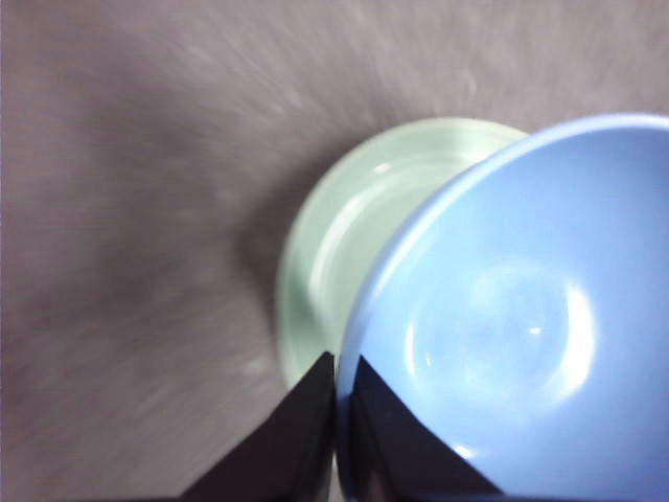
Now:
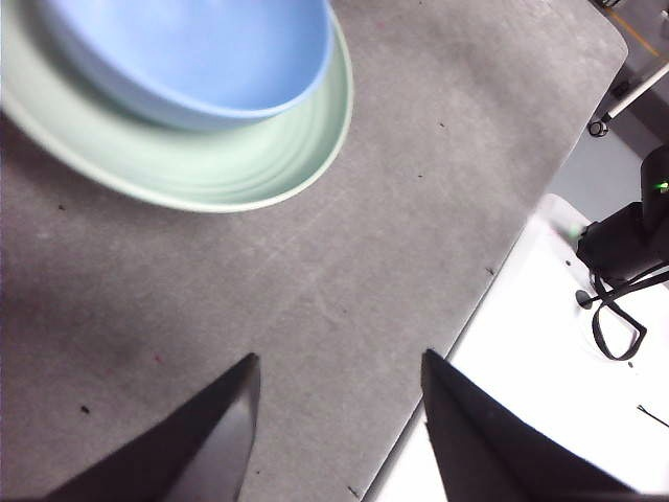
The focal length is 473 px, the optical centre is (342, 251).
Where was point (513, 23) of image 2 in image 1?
out of view
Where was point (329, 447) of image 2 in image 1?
out of view
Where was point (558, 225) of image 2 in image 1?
out of view
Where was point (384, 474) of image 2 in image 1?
out of view
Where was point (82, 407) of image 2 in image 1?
out of view
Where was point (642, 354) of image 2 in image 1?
out of view
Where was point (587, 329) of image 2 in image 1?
out of view
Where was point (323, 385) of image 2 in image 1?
out of view
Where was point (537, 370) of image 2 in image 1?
out of view
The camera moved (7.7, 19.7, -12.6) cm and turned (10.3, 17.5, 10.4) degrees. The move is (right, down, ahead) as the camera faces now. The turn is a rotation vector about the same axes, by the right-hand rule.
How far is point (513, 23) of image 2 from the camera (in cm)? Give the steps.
Same point in image 1: out of view, so can't triangulate
Estimated depth ≈ 64.1 cm
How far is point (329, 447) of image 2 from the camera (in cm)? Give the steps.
Same point in image 1: out of view, so can't triangulate
Estimated depth ≈ 29.3 cm
